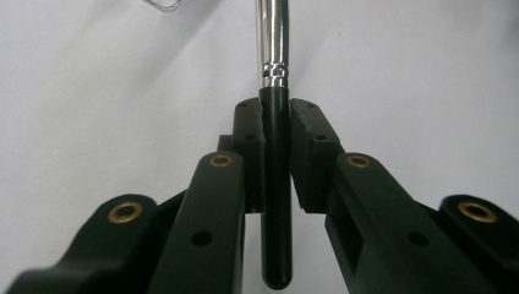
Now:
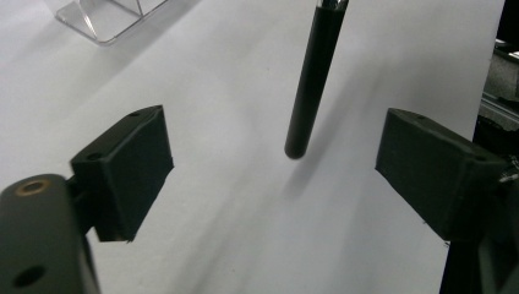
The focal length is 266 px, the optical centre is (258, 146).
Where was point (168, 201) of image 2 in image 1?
hidden
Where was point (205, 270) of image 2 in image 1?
[305, 241]
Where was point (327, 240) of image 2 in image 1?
hidden
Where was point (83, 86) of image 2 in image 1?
[155, 58]
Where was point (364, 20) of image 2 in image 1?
out of view
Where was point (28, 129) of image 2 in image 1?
[111, 106]
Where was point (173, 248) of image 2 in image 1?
hidden
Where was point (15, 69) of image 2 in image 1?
[82, 41]
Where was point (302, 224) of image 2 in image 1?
hidden
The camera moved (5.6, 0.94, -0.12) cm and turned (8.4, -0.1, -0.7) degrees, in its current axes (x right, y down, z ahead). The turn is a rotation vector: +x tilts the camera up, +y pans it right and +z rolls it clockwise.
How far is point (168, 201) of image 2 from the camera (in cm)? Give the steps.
Same point in image 1: hidden, so can't triangulate
Depth ≈ 15.9 cm
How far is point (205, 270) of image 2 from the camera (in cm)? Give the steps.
Same point in image 1: (305, 241)
Lens distortion: small
Without the rotation = (305, 241) rotated by (-8.4, 0.1, 0.7) degrees = (307, 288)
Parallax in x = 307 − 205 = 102 px
Pixels from centre = 307 − 258 = 49 px
Depth = (focal length × move right − pixels from centre × move ahead) / parallax = (266 × 5.6 − 49 × (-0.12)) / 102 = (1489.6 − (-5.88)) / 102 = 1495.48 / 102 = 14.7 cm
